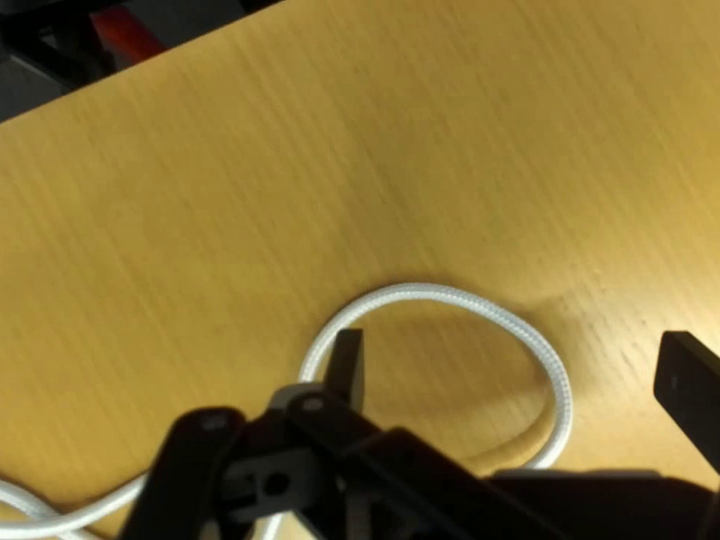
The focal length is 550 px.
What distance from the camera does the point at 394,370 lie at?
0.716ft

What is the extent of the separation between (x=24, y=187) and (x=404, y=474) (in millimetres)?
216

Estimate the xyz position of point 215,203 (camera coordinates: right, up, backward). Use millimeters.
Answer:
(-57, 27, -227)

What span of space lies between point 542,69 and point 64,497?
25.6 centimetres

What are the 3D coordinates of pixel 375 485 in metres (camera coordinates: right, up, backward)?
(0.003, -0.034, -0.087)

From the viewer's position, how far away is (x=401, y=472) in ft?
0.284

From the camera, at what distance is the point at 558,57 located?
21.4 centimetres

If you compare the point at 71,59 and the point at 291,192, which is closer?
the point at 291,192

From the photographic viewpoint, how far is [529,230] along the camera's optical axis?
0.214 metres

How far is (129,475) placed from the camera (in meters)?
0.228

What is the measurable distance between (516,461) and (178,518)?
0.160m

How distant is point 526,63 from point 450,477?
181 millimetres

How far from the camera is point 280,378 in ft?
0.730

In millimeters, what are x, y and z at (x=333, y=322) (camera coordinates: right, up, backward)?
(-10, -21, -218)

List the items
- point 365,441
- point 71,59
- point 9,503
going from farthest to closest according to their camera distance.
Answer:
point 71,59, point 9,503, point 365,441

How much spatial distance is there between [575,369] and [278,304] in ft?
0.397

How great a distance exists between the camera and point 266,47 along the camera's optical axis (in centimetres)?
22.7

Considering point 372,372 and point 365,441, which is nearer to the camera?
point 365,441

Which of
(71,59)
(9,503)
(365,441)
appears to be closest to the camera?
(365,441)

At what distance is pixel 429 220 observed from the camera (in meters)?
0.218

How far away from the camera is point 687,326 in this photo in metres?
0.207

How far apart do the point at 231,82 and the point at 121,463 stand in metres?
0.159

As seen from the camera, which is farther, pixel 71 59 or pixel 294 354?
pixel 71 59
